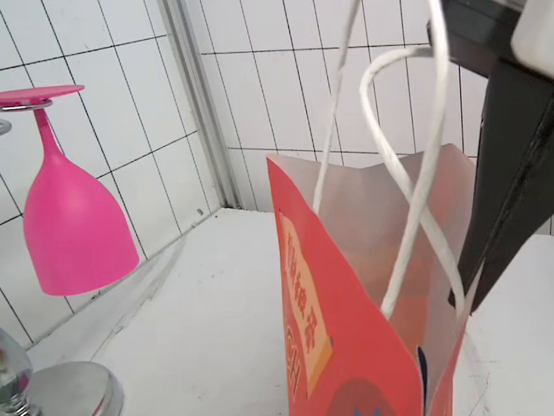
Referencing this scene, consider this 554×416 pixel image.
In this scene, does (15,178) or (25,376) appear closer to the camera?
(25,376)

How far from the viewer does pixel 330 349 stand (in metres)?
0.136

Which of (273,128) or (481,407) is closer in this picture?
(481,407)

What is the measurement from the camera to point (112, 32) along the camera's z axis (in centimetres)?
73.6

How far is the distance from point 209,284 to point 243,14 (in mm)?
399

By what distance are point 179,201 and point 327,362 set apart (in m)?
0.737

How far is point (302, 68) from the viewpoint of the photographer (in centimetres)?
71.8

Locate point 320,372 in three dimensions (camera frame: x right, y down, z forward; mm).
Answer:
(15, 51, 146)

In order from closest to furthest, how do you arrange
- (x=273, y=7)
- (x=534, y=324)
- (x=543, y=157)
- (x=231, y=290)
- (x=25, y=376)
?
1. (x=543, y=157)
2. (x=534, y=324)
3. (x=25, y=376)
4. (x=231, y=290)
5. (x=273, y=7)

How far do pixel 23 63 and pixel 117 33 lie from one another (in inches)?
5.34

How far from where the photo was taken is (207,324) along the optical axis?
58.0cm

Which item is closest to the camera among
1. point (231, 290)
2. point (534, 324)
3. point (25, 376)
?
point (534, 324)

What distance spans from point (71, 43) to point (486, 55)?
67.7 cm

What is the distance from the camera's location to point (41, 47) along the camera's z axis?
66.6 cm

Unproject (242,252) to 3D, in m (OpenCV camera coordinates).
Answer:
(-0.044, 0.065, 0.718)

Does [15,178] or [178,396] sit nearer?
[178,396]

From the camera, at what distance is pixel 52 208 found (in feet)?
1.470

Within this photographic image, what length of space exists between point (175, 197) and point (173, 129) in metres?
0.110

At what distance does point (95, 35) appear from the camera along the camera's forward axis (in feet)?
2.356

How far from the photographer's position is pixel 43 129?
44.7 cm

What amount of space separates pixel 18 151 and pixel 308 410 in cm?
60.6

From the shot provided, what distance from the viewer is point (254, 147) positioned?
2.775 feet

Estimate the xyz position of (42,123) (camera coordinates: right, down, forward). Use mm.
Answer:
(-188, -68, 446)
